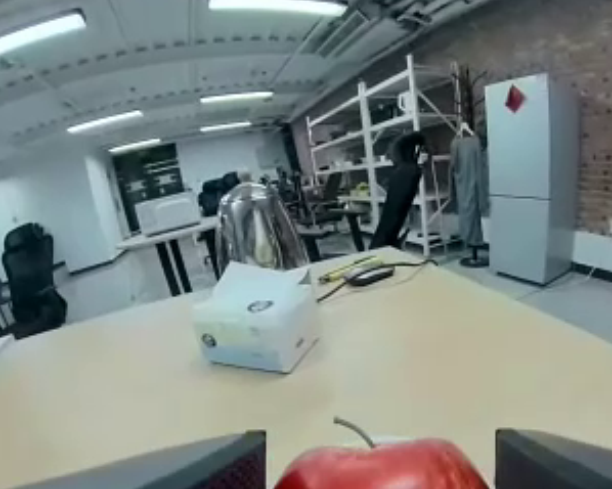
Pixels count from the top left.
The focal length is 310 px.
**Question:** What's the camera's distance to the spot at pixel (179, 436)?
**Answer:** About 0.9 feet.

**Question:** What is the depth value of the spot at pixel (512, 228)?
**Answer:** About 6.6 feet.

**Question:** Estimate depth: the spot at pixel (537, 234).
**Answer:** About 6.0 feet.

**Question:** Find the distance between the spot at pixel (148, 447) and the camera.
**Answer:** About 0.9 feet.

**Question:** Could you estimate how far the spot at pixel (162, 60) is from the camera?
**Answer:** About 11.9 feet.

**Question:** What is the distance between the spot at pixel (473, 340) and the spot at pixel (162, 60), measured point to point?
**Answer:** About 15.0 feet.

